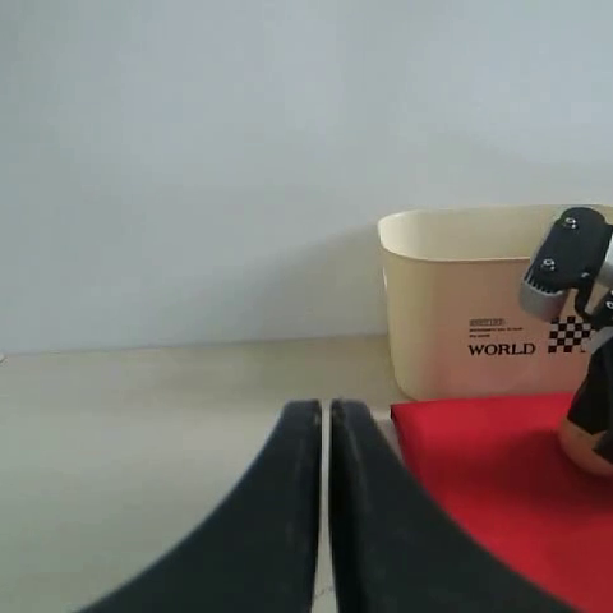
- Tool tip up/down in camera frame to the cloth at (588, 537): Down
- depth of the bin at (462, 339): 54.0 centimeters
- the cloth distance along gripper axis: 21.0 centimeters
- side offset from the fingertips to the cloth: 16.2 centimeters to the right
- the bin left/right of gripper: Right
